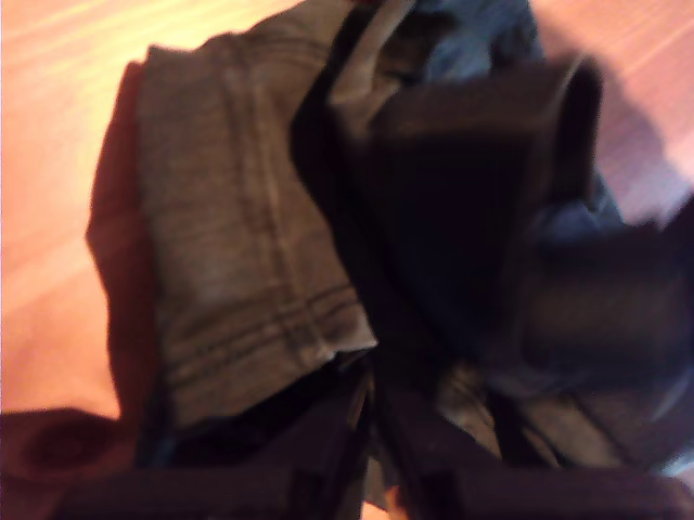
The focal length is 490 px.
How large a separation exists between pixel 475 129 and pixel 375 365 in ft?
0.206

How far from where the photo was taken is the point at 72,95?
0.111 m

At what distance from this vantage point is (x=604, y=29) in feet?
0.674

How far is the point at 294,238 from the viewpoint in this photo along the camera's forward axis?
0.112 metres

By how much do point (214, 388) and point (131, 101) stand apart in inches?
2.77

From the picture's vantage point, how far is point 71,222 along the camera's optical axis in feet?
0.366

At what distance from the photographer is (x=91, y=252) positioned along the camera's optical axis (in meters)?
0.114

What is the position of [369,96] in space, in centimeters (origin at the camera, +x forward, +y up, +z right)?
(11.7, 4.1, 0.2)

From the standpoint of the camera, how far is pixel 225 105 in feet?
0.340

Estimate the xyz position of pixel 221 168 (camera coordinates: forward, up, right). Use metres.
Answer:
(0.103, 0.021, -0.029)

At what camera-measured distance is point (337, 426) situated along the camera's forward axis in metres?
0.093

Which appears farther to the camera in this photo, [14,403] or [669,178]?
[669,178]

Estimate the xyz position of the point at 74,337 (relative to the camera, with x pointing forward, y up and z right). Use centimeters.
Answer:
(11.3, -1.6, -6.5)

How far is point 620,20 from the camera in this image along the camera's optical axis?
0.693 ft

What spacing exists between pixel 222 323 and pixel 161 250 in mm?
19

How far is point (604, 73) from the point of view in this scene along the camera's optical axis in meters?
0.206

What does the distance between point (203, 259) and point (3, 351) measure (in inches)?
1.94

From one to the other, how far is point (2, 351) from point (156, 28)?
0.082 m

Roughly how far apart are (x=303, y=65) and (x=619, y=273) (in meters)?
0.085

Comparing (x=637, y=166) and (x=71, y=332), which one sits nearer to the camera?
(x=71, y=332)

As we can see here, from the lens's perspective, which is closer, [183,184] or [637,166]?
[183,184]
